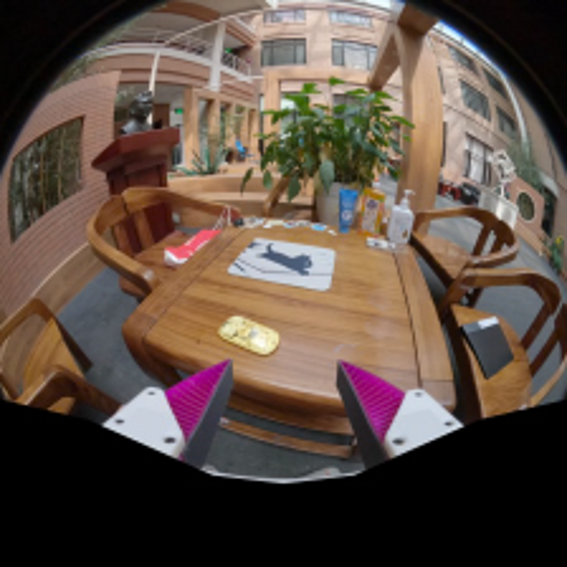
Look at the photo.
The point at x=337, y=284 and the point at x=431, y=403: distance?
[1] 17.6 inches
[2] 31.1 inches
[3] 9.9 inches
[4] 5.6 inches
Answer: 1
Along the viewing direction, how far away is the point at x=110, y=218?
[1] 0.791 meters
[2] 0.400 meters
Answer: 1
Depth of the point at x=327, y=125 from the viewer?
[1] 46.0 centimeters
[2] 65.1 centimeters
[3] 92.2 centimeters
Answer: 3
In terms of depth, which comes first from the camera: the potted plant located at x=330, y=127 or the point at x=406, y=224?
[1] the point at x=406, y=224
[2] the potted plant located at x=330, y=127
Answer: 1
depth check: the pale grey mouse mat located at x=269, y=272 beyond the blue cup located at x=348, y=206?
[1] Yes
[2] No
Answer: 2
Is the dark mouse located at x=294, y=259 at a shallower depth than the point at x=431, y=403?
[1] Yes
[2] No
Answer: 2
